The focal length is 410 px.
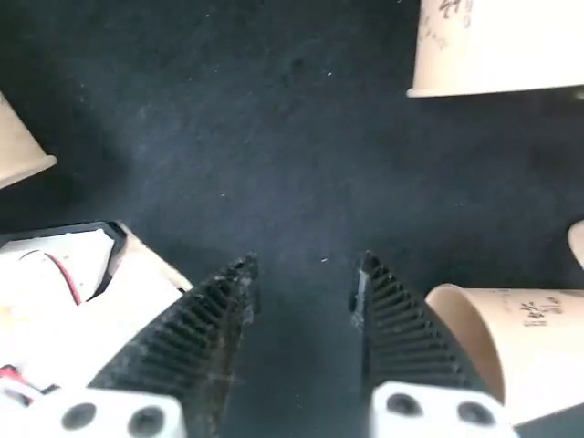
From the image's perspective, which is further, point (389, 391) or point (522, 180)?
point (522, 180)

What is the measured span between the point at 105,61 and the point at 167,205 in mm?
70

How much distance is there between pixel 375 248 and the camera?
22.3cm

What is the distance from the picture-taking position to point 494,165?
20.9 cm

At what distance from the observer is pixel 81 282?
19.7 cm

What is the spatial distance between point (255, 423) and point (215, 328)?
0.631ft

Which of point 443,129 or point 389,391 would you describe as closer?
point 389,391

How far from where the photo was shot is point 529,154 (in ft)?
0.682

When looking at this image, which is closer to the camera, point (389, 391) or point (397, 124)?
point (389, 391)

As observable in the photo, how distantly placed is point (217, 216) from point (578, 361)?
0.171 m

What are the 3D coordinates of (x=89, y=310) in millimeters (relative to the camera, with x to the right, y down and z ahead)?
(-93, 46, 197)

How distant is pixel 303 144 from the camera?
7.85 inches

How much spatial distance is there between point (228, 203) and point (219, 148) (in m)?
0.028

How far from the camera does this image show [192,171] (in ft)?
0.659

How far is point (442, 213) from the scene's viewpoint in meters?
0.217

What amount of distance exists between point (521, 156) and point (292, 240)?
0.401 feet

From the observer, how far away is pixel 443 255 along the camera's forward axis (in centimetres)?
22.7

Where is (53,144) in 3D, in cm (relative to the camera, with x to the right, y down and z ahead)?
(-10.8, -3.2, 19.2)

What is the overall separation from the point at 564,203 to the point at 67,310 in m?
0.256

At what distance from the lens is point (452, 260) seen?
228 millimetres

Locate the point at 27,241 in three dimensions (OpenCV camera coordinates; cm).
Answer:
(-12.3, 1.3, 19.8)
